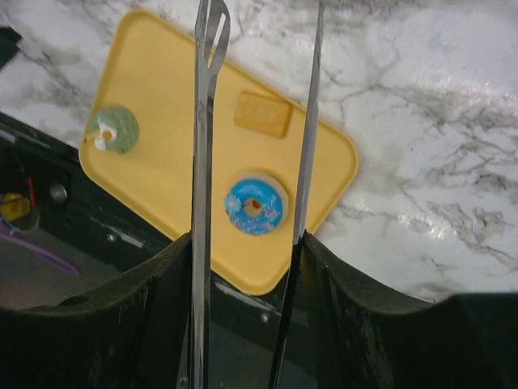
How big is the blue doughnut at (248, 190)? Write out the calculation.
True span: about 6.2 cm
Edge pixels: (232, 186), (276, 226)
Span in the image = sqrt((276 - 232)^2 + (226 - 186)^2) = 59 px
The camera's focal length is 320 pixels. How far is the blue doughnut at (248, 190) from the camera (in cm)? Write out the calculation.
Depth = focal length * true span / span in the image = 320 * 6.2 / 59 = 33.6 cm
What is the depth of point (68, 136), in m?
0.43
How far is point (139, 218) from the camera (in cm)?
42.7
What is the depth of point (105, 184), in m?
0.42
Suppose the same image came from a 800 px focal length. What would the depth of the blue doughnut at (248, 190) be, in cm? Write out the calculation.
Depth = focal length * true span / span in the image = 800 * 6.2 / 59 = 84.1 cm
